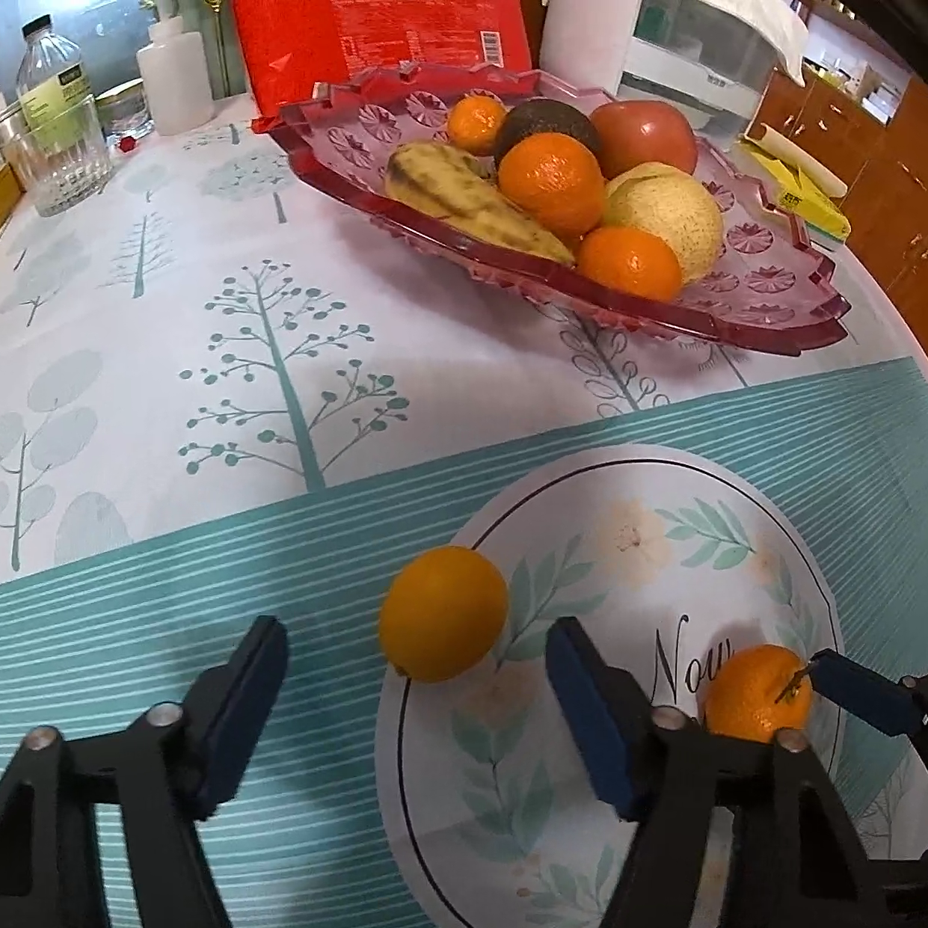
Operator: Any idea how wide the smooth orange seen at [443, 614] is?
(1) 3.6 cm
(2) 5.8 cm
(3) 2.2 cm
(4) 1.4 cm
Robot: 1
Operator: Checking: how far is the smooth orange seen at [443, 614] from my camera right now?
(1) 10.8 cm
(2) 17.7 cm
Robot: 1
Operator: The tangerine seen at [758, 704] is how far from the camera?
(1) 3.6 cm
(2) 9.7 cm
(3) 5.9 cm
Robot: 2
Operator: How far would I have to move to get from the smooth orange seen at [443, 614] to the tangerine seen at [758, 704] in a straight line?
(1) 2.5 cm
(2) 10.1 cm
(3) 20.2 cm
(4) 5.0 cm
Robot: 2
